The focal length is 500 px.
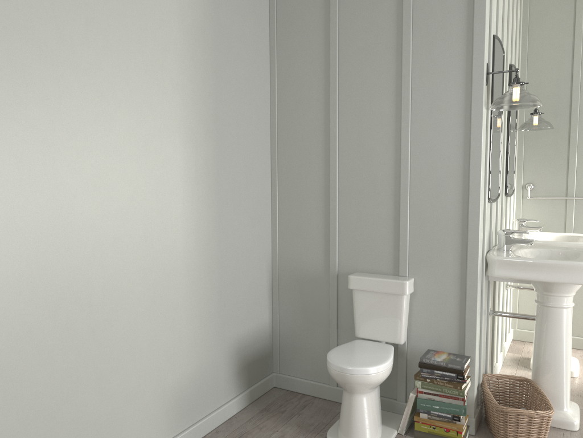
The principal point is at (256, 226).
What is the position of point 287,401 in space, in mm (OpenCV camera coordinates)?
(182, 1027, 2970)

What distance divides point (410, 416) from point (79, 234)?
6.05 ft

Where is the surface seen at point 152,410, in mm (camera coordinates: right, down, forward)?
(-466, 824, 2263)

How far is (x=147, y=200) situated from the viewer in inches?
86.0

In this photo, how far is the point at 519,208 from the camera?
392 centimetres

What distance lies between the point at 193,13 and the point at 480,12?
135 cm

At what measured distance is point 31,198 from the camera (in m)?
1.72

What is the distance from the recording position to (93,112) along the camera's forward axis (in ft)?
6.30

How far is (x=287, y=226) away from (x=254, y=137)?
0.57 m

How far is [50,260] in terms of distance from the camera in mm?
1791

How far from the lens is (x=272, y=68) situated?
2.99 metres

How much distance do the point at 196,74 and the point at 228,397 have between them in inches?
67.2

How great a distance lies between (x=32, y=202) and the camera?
1.72m

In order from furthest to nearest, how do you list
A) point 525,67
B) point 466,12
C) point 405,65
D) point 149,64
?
point 525,67 → point 405,65 → point 466,12 → point 149,64

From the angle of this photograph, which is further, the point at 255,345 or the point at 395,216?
the point at 255,345

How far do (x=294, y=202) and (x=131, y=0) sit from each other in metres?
1.42

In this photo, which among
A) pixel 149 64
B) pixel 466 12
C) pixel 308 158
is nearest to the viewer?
pixel 149 64

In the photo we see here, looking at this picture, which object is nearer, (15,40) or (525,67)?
(15,40)

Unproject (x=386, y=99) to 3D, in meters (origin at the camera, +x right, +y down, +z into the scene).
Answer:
(0.68, -0.67, 2.65)

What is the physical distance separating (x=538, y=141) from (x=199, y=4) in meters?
2.82

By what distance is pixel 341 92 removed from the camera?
2777 mm

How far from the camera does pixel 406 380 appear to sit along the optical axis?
8.92 ft

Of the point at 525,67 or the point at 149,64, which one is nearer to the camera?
the point at 149,64
